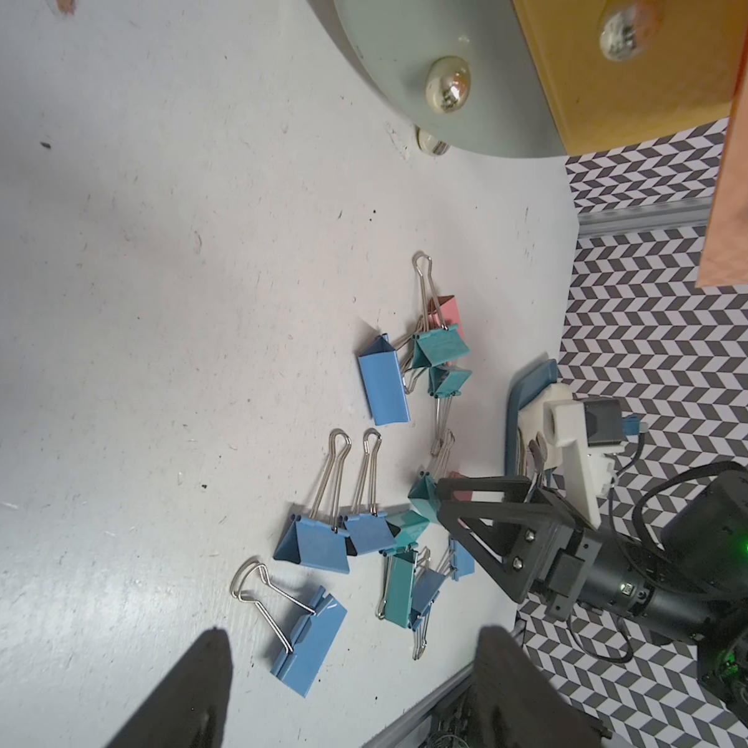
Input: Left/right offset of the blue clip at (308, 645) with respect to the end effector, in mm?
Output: 14mm to the left.
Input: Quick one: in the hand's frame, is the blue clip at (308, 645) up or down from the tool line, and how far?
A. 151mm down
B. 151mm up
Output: A
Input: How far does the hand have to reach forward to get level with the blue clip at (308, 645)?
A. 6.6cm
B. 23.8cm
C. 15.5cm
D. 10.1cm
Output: D
